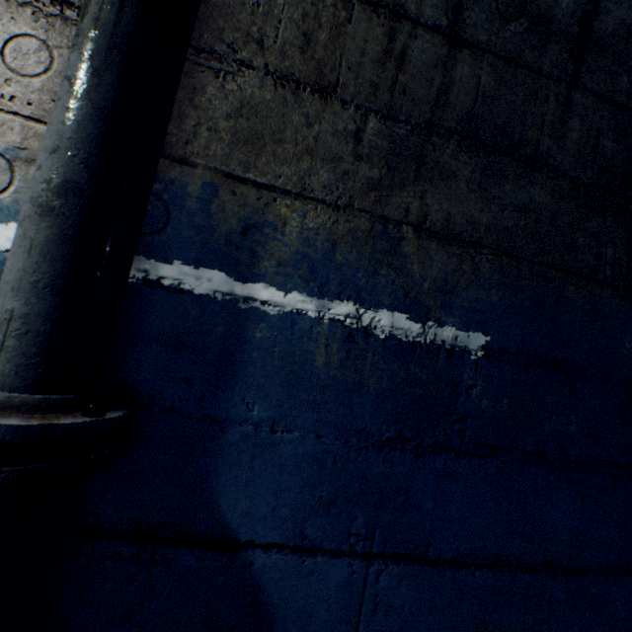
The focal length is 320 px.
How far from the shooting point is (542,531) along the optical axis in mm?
1029

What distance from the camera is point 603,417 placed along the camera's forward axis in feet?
3.62

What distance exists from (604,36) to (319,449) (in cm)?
174

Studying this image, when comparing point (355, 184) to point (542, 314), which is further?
point (542, 314)

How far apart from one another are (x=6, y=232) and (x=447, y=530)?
1.46m

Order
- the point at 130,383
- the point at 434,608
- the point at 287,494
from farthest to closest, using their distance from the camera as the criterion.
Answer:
the point at 434,608 → the point at 287,494 → the point at 130,383

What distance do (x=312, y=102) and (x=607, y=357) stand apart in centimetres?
133

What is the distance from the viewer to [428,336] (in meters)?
0.99

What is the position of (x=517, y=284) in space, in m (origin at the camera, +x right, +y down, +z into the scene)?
(0.68, -0.10, 1.06)

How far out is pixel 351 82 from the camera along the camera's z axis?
98 cm

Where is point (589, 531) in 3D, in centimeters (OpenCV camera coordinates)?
(92, 73, 107)

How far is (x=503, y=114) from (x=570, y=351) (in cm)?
85

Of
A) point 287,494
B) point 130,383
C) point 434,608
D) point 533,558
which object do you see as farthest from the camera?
point 533,558

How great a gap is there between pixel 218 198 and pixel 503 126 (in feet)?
3.25

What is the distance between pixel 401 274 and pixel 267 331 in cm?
45

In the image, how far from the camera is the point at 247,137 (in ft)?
2.99

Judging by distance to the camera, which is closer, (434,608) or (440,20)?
(434,608)

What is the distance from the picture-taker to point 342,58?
980 mm

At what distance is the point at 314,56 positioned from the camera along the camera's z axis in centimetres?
96

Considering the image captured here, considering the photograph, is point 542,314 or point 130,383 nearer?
point 130,383

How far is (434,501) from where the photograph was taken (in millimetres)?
961

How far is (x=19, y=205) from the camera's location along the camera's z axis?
2.58ft

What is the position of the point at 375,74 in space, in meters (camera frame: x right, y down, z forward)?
(0.19, -0.76, 1.00)
